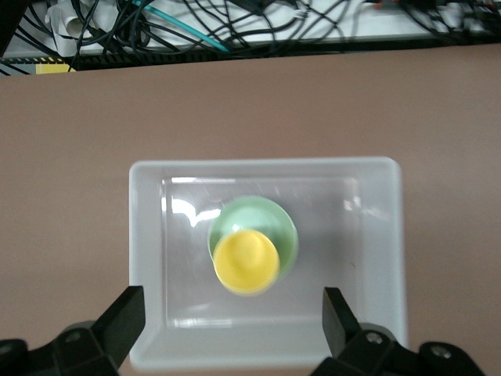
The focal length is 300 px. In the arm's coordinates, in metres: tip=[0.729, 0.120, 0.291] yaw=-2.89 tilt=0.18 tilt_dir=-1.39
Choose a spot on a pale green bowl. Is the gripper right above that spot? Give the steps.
Pale green bowl: at (261, 223)
Spot straight below the gripper: (243, 258)
Offset right in the image ≈ 0.025 m
Offset up in the image ≈ 0.040 m
Image right, in the arm's axes = (cos(yaw), sin(yaw)) = (cos(-2.89), sin(-2.89)) = (-0.969, -0.249)
Image up, in the arm's axes = (-sin(yaw), cos(yaw)) = (0.249, -0.969)
Move = offset right * image right + offset up * image up = 0.025 * (-0.969, -0.249) + 0.040 * (0.249, -0.969) = (-0.014, -0.045) m
Goal = tip + move = (0.729, 0.120) + (-0.014, -0.045) = (0.715, 0.075) m
Distance to move = sqrt((-0.014)^2 + (-0.045)^2) = 0.047 m
Lined up (within 0.02 m)? 0.047 >= 0.02, so no
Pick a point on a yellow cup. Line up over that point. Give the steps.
Yellow cup: at (246, 262)
Spot straight below the gripper: (243, 258)
Offset right in the image ≈ 0.005 m
Offset up in the image ≈ -0.005 m
Image right, in the arm's axes = (cos(yaw), sin(yaw)) = (cos(-2.89), sin(-2.89)) = (-0.969, -0.249)
Image up, in the arm's axes = (-sin(yaw), cos(yaw)) = (0.249, -0.969)
Move = offset right * image right + offset up * image up = 0.005 * (-0.969, -0.249) + (-0.005) * (0.249, -0.969) = (-0.006, 0.004) m
Goal = tip + move = (0.729, 0.120) + (-0.006, 0.004) = (0.723, 0.124) m
Distance to move = sqrt((-0.006)^2 + 0.004^2) = 0.007 m
Lined up already (within 0.02 m)? 0.007 < 0.02, so yes
